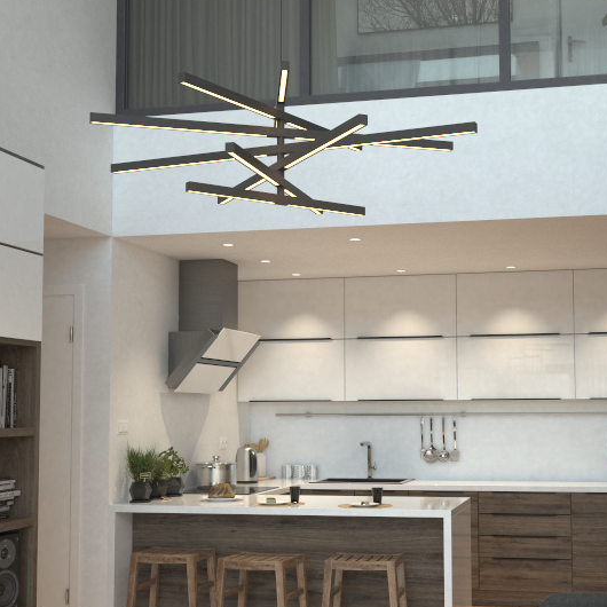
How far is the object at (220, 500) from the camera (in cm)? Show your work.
Edge pixels: (197, 500), (243, 499)
Physical size: about 27.0 cm
Size in pixels = sqrt((243 - 197)^2 + (500 - 499)^2) = 46 px
Focal length: about 1020 px
Depth = focal length * physical size / size in pixels = 1020 * 27.0 / 46 = 598.7 cm
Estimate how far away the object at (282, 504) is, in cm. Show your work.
Edge pixels: (255, 504), (304, 504)
Physical size: about 28.0 cm
Size in pixels = 304 - 255 = 49 px
Depth = focal length * physical size / size in pixels = 1020 * 28.0 / 49 = 582.9 cm
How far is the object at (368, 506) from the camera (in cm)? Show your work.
Edge pixels: (339, 505), (391, 506)
Physical size: about 29.2 cm
Size in pixels = sqrt((391 - 339)^2 + (506 - 505)^2) = 52 px
Depth = focal length * physical size / size in pixels = 1020 * 29.2 / 52 = 572.8 cm
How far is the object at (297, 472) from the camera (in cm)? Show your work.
Edge pixels: (281, 473), (318, 472)
Physical size: about 28.4 cm
Size in pixels = sqrt((318 - 281)^2 + (473 - 472)^2) = 37 px
Depth = focal length * physical size / size in pixels = 1020 * 28.4 / 37 = 782.9 cm
